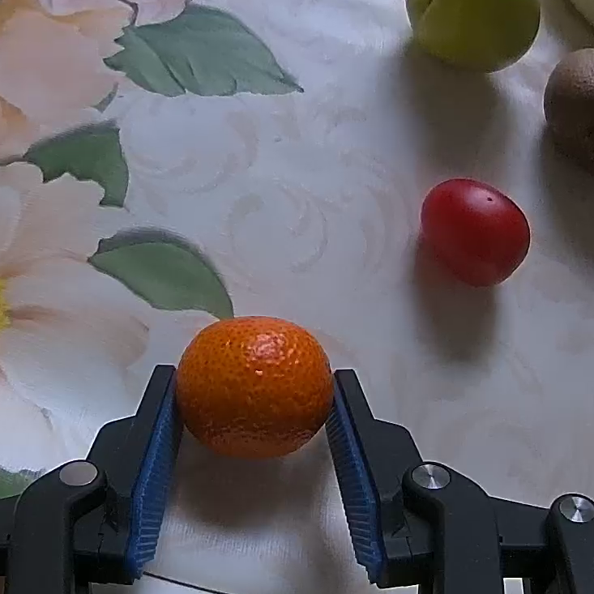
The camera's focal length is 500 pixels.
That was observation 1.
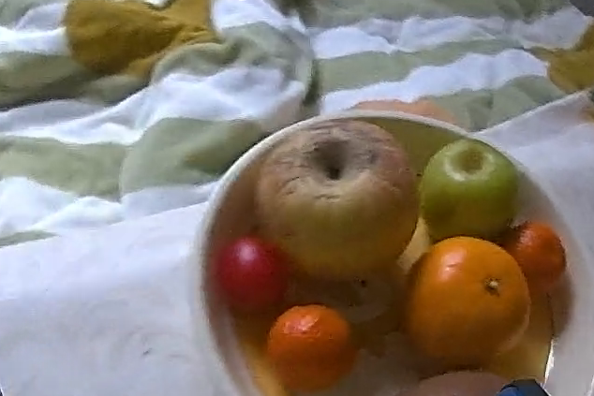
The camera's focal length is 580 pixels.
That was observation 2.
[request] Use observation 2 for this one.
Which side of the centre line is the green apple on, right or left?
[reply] right
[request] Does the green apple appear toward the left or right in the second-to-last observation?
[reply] right
